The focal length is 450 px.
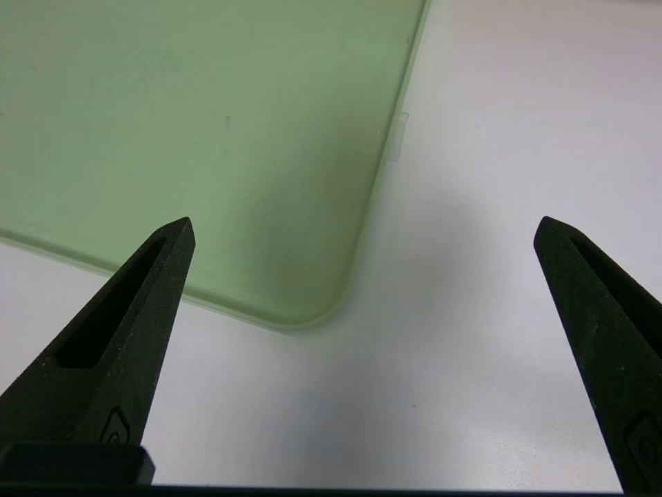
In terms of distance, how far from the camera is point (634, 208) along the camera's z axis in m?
0.231

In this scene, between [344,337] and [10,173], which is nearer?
[344,337]

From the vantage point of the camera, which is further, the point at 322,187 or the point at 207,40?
the point at 207,40

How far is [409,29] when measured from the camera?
0.275 metres

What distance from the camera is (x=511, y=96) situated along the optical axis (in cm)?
25.6

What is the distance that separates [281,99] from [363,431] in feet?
0.662

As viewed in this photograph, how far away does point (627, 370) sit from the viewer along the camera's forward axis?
7.7 cm

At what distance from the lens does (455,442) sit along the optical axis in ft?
0.739

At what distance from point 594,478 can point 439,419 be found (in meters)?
0.074

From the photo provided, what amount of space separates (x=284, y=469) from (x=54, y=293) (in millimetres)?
188

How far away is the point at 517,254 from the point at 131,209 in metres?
0.236

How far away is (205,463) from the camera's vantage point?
9.76 inches

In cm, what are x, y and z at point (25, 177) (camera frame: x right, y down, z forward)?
(-21.7, -5.1, 31.2)

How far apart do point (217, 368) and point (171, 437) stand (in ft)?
0.156

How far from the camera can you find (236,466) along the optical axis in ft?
0.801

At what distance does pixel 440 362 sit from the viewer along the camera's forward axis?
0.234 metres

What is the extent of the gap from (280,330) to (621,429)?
0.194 meters

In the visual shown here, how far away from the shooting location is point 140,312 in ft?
0.276

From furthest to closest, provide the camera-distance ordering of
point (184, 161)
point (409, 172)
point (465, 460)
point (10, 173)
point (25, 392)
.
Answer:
point (10, 173)
point (184, 161)
point (409, 172)
point (465, 460)
point (25, 392)

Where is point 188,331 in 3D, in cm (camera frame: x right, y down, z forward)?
(-8.5, 5.0, 26.5)

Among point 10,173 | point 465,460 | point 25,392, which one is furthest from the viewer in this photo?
point 10,173

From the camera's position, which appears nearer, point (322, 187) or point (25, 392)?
point (25, 392)

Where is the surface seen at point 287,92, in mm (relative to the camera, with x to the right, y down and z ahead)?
(-27, -99, 283)
